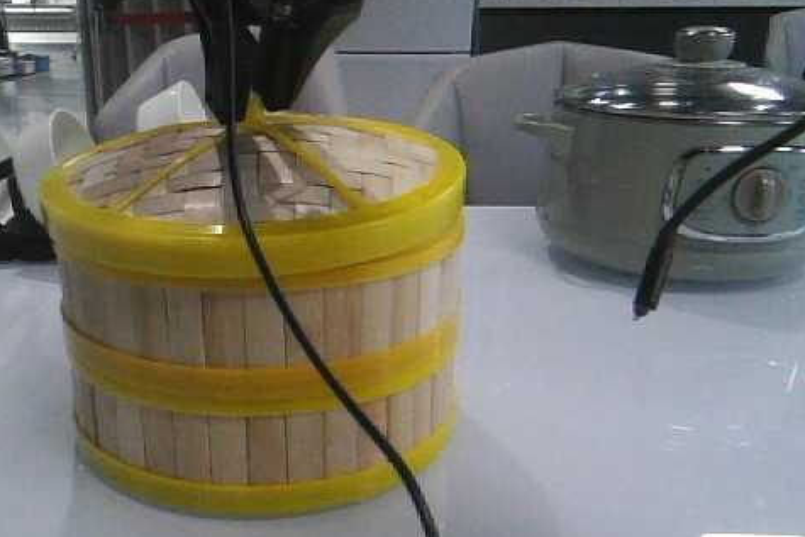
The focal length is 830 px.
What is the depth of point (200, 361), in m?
0.372
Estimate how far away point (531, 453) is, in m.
0.459
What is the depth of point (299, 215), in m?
0.362
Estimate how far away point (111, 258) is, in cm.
36.3
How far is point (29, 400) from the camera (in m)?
0.522
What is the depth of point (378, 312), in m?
0.380
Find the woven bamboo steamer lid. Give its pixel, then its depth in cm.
(334, 199), 37.3 cm
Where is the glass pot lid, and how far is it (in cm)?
(705, 78), 69.8 cm
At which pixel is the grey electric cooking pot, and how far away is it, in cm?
(626, 149), 65.9 cm
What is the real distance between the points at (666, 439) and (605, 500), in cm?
8.0
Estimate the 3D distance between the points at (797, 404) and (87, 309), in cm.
42.0
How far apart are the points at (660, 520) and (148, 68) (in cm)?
142.5
